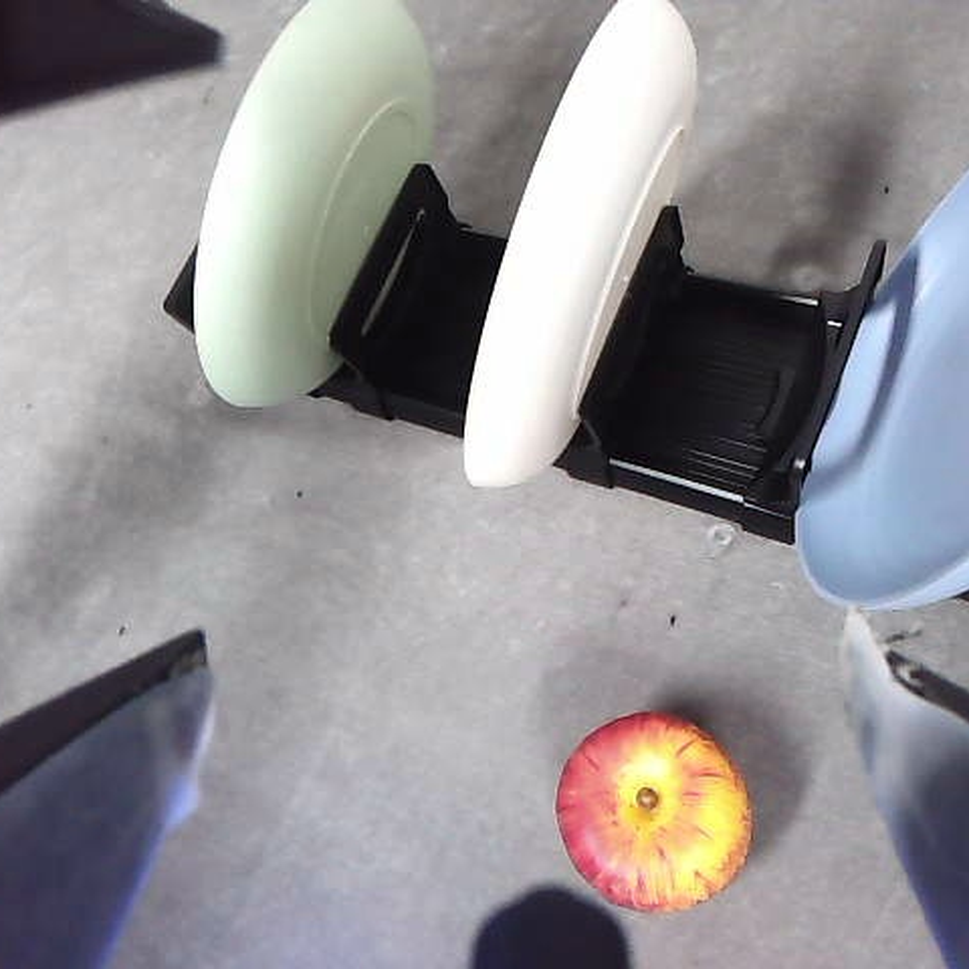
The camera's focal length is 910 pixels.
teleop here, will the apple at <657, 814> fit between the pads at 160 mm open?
yes
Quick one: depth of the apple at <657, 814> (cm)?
32.5
